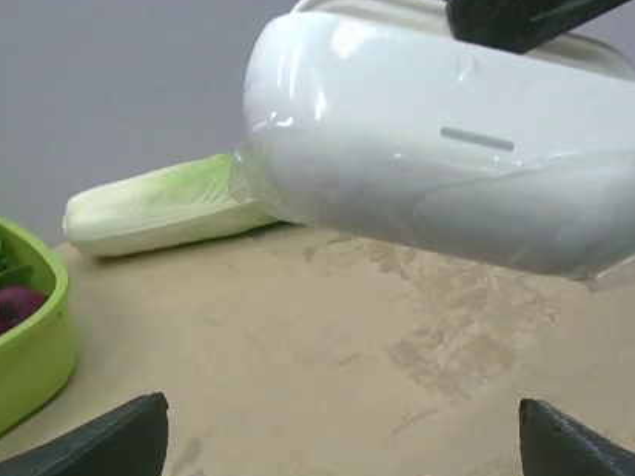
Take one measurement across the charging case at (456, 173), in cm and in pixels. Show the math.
Real size ≈ 2.8 cm
Opposite edges: (439, 251), (484, 48)
Apparent size = √((484 - 439)² + (251 - 48)²) = 208 px
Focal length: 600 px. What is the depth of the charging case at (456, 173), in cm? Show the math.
Depth = focal length × real size / apparent size = 600 × 2.8 / 208 = 8.1 cm
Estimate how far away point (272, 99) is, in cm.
8.1
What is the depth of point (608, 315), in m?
0.460
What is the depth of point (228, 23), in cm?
69.0
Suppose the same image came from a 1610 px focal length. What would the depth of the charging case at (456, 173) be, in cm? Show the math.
Depth = focal length × real size / apparent size = 1610 × 2.8 / 208 = 21.7 cm
